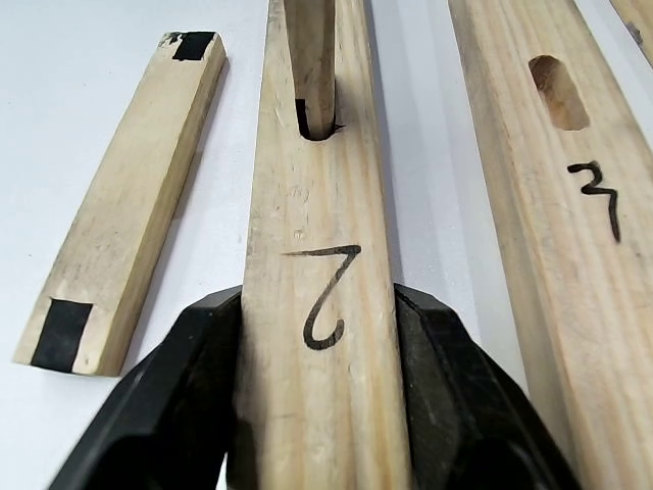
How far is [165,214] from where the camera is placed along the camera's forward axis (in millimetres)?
120

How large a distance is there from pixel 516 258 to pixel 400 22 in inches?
5.63

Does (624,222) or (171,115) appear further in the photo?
(171,115)

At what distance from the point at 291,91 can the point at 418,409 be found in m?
0.11

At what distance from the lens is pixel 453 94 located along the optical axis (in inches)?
5.70

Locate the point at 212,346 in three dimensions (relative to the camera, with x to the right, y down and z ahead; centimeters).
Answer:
(-2.4, 1.7, 6.6)

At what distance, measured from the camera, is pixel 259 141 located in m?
0.10

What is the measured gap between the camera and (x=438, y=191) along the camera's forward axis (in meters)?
0.13

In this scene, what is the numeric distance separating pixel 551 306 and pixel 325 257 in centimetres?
6.3

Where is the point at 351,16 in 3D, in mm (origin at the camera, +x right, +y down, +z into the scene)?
(10, -104, 129)

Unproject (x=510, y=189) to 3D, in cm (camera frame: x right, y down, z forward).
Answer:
(6.2, -2.6, 10.4)

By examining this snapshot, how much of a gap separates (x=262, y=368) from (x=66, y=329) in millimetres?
68

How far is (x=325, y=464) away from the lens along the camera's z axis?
0.07 metres

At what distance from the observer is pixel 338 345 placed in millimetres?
77

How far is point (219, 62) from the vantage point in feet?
0.50

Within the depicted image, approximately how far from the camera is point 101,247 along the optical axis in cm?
10.6

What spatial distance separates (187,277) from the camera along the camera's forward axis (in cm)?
11.6

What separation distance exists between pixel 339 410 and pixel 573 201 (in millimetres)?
94

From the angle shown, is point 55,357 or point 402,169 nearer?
point 55,357
